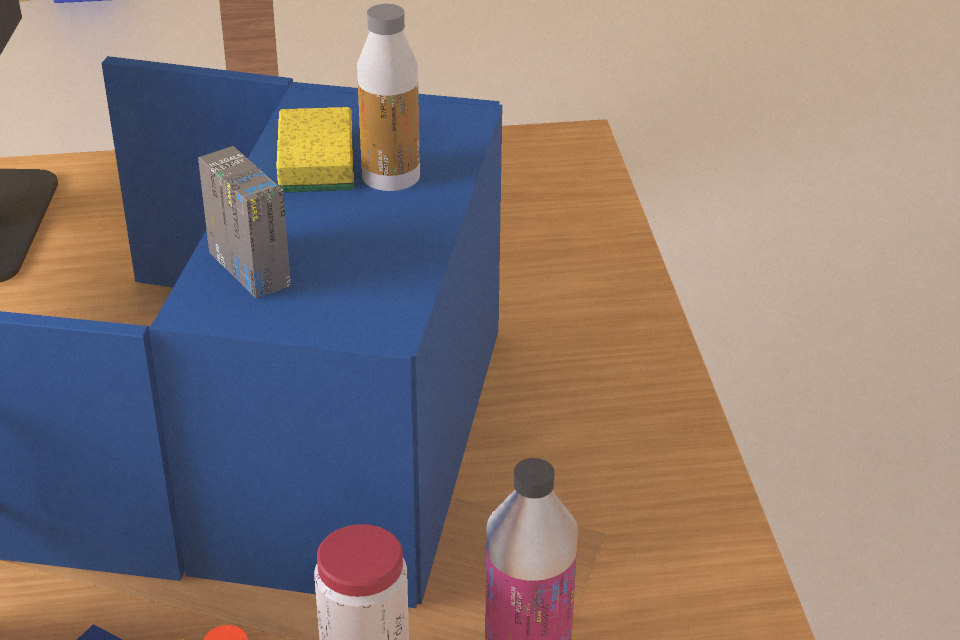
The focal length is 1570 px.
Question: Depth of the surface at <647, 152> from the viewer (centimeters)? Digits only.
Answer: 345

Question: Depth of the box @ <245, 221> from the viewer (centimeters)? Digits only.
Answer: 117

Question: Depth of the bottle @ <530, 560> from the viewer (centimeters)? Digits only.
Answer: 116

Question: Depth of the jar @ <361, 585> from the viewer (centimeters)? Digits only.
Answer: 113

